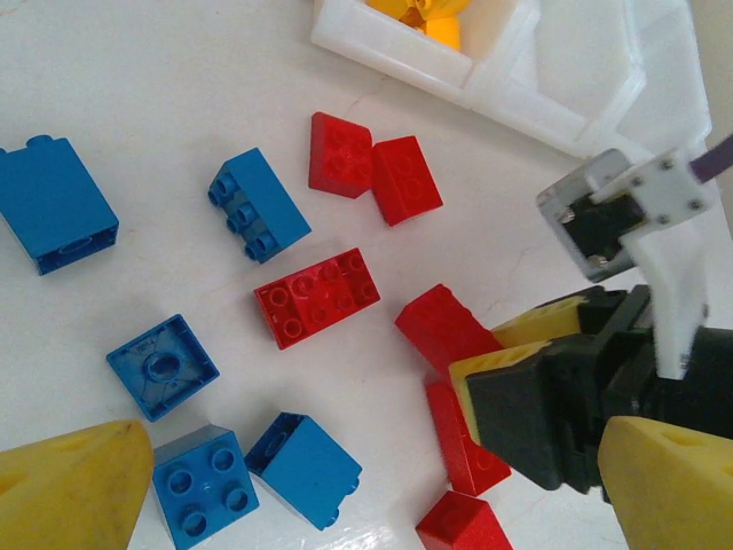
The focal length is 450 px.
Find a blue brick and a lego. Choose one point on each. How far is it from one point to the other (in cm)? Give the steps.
Blue brick: pixel (54, 209), depth ~ 16.4 cm
Lego: pixel (164, 366), depth ~ 18.3 cm
Offset across the image ~ 7.0 cm
Depth offset = 18.3 - 16.4 = 1.9 cm
Straight-line distance = sqrt(offset across the image**2 + depth offset**2) = sqrt(7.0**2 + 1.9**2) = 7.3 cm
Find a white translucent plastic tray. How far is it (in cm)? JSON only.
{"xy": [589, 77], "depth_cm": 35.9}
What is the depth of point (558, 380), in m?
0.169
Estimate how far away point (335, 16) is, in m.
0.244
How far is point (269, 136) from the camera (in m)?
0.253
